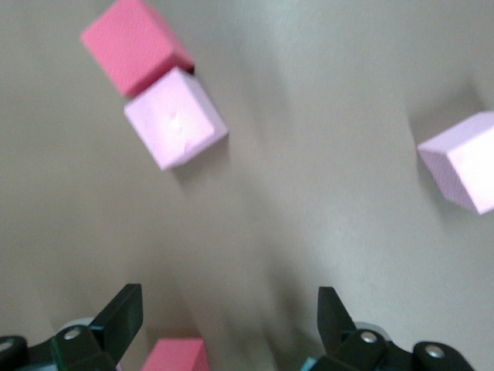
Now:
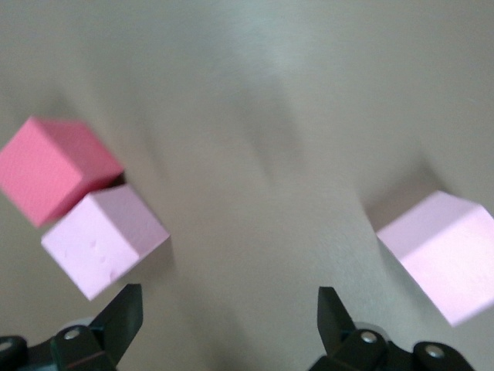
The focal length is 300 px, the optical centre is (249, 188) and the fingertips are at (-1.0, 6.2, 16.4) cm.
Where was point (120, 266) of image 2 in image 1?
[195, 137]
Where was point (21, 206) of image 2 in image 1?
[111, 74]
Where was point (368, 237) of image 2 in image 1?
[409, 149]
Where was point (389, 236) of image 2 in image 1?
[430, 145]
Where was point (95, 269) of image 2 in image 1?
[171, 139]
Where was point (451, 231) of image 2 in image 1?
out of view
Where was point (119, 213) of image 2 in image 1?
[196, 92]
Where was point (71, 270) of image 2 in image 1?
[148, 139]
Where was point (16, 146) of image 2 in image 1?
[114, 14]
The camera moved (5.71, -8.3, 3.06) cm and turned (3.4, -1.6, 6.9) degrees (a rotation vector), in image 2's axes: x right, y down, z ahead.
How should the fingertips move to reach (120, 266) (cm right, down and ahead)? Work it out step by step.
Match in image 1: (195, 137)
Lens distortion: small
Corrected for the turn = (195, 137) rotated by (-3.4, 1.6, -6.9) degrees = (199, 162)
Disparity in y = 162 − 266 = -104 px
Pixels from centre = 162 − 188 = -26 px
Depth = (focal length × move down − pixels from centre × move ahead) ÷ disparity = (300 × (-8.3) − (-26) × 3.06) ÷ (-104) = (-2490 − (-79.56)) ÷ (-104) = -2410.44 ÷ (-104) = 23.2 cm
Right of the camera = (x − centre x) × depth ÷ focal length = (120 − 249) × 23.2 ÷ 300 = -10.0 cm
Down from the camera = (y − centre y) × depth ÷ focal length = (266 − 188) × 23.2 ÷ 300 = 6.0 cm
From the fingertips = (right, down, depth) − fingertips = (-10.0, 6.0, 23.2) − (-1.0, 6.2, 16.4) = (-9.0, -0.2, 6.8) cm
Is that point where the fingertips would close? no
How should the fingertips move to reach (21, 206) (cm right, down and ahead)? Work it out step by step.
Match in image 1: (111, 74)
Lens distortion: small
Corrected for the turn = (111, 74) rotated by (-3.4, 1.6, -6.9) degrees = (112, 111)
Disparity in y = 111 − 206 = -95 px
Pixels from centre = 111 − 188 = -77 px
Depth = (focal length × move down − pixels from centre × move ahead) ÷ disparity = (300 × (-8.3) − (-77) × 3.06) ÷ (-95) = (-2490 − (-235.62)) ÷ (-95) = -2254.38 ÷ (-95) = 23.7 cm
Right of the camera ≈ -18.2 cm
Down from the camera ≈ 1.4 cm
From the fingertips = (right, down, depth) − fingertips = (-18.2, 1.4, 23.7) − (-1.0, 6.2, 16.4) = (-17.2, -4.8, 7.3) cm
Is that point where the fingertips would close? no
